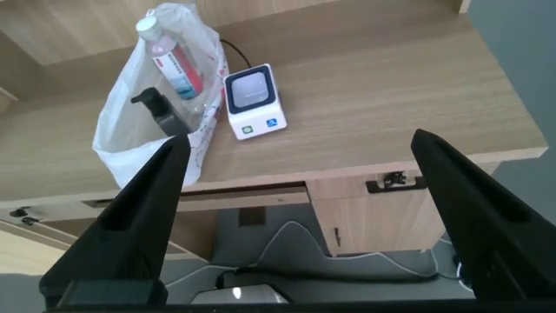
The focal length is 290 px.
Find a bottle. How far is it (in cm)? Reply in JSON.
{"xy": [167, 116], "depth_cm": 47.5}
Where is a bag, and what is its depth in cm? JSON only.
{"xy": [130, 137], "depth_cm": 48.0}
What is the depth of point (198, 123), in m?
0.582
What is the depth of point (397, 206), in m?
0.623
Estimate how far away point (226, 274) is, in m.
1.116
